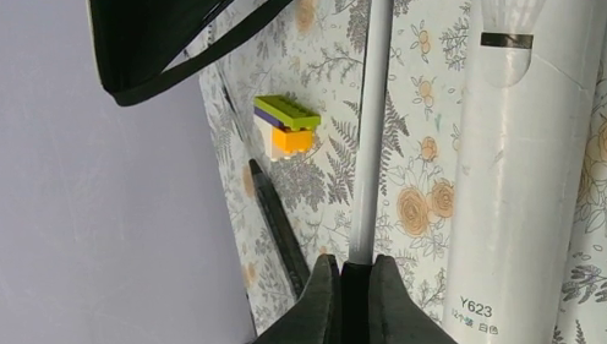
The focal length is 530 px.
Estimate depth: the spot at pixel 508,97.
Answer:
approx. 23.8 cm
How far does the tube at 529,148 lie from the point of view of this shot?
Answer:
approx. 24.0 cm
whether the spot at pixel 174,240 is farther from the viewer than the spot at pixel 134,48
(Y/N)
Answer:
Y
Checking: how far is the tube at 529,148 from the spot at pixel 31,181?
Answer:
approx. 79.5 cm
